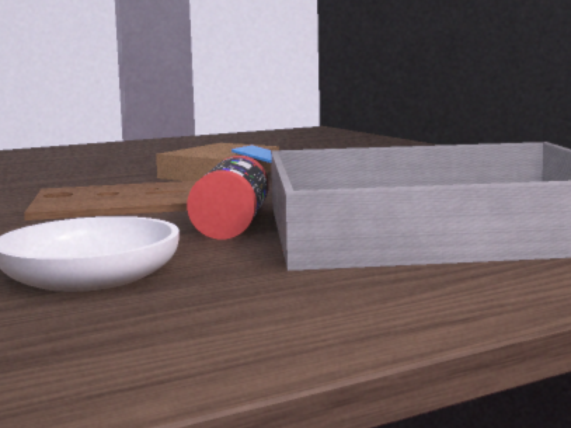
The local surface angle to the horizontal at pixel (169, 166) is 90 degrees.
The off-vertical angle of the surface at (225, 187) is 0 degrees.
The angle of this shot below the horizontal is 12 degrees.
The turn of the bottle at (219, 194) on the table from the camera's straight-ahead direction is 6 degrees.
